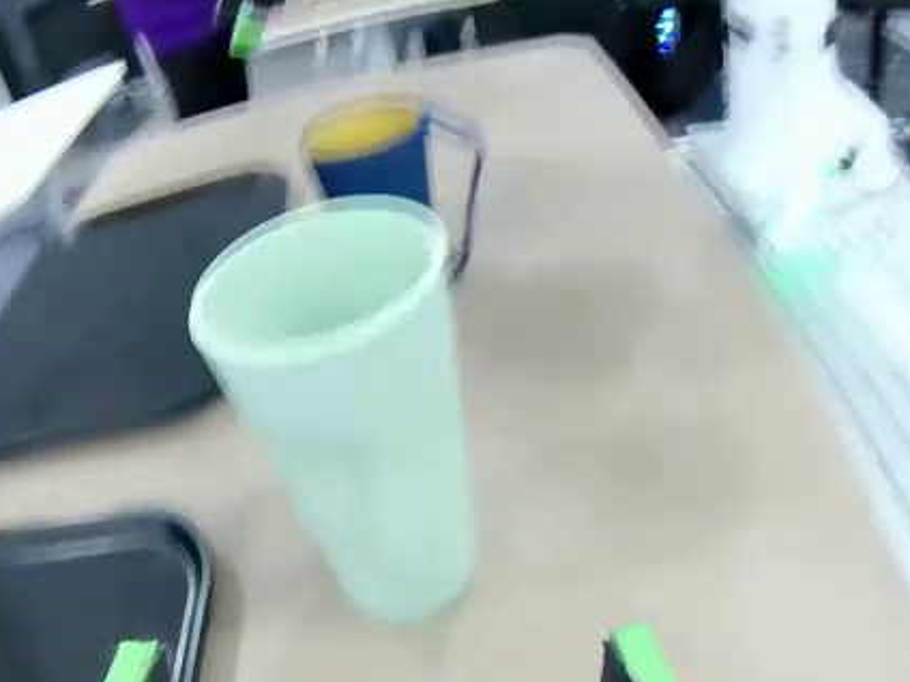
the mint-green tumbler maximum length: 16.6 cm
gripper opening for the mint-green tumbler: 7.6 cm
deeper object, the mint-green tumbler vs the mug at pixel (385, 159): the mug
